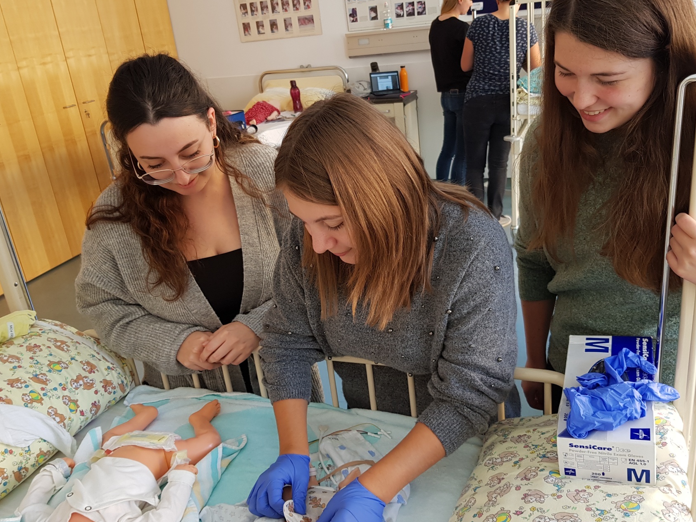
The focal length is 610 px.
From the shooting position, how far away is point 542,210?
1.24 m

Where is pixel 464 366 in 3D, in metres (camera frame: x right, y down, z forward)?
(0.22, 0.20, 1.15)

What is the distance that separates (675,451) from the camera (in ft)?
3.17

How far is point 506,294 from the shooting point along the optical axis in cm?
115

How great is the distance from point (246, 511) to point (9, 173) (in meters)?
3.73

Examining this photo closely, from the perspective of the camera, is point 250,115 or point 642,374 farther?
point 250,115

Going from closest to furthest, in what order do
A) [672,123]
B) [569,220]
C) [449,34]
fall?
[672,123] → [569,220] → [449,34]

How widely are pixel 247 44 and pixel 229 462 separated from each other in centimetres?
509

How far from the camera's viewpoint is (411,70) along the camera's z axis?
17.9 ft

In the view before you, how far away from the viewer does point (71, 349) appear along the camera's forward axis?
1.80 metres

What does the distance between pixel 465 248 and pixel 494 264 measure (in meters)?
0.06

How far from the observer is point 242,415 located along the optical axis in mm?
1634

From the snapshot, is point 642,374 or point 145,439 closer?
point 642,374

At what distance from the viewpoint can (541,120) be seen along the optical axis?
123 centimetres

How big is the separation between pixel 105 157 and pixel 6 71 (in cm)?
99

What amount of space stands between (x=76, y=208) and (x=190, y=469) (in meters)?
3.91

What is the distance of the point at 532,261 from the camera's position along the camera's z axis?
4.56ft

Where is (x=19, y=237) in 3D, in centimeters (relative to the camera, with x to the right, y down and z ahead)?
(-226, -16, 427)

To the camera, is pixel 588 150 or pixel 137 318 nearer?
pixel 588 150

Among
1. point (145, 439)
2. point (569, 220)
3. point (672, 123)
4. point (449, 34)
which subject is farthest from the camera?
point (449, 34)

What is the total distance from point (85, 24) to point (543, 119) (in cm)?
466

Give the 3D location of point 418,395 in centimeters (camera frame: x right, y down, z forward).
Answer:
(17, 33, 150)

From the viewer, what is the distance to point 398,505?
4.07 feet
